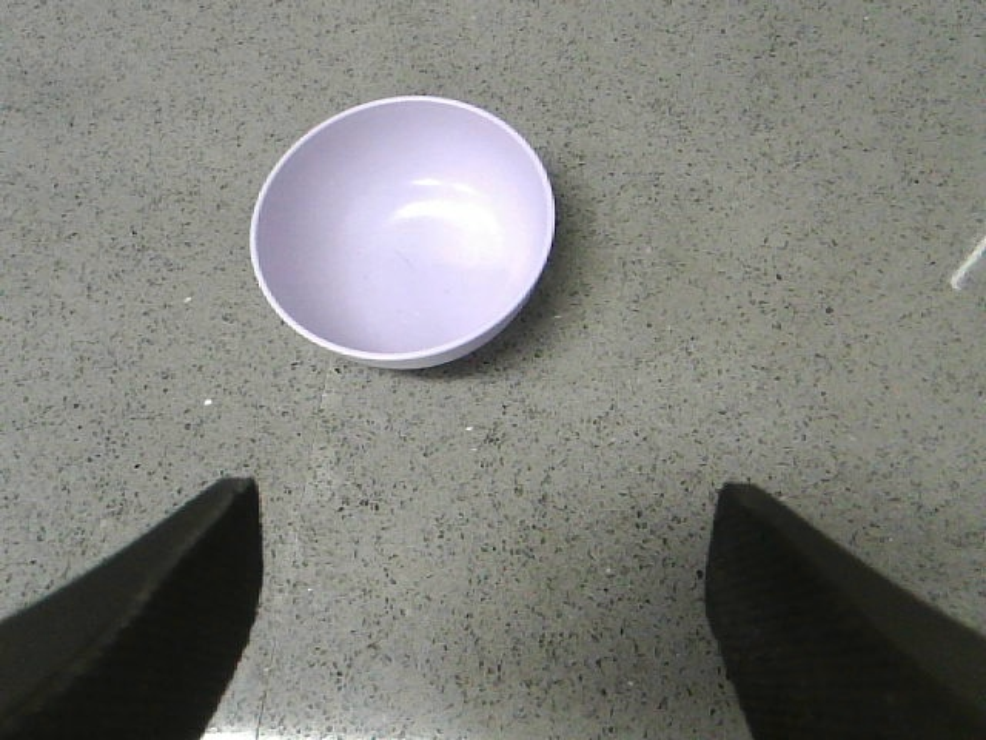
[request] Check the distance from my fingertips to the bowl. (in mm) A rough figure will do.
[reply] About 278 millimetres straight-line.
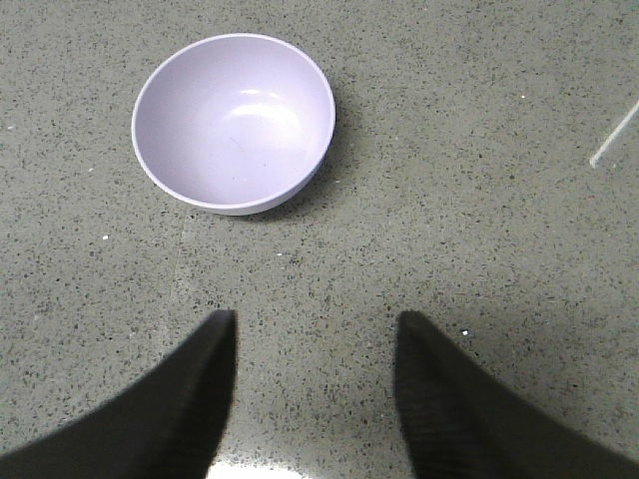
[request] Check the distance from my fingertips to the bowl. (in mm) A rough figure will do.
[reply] About 281 millimetres straight-line.
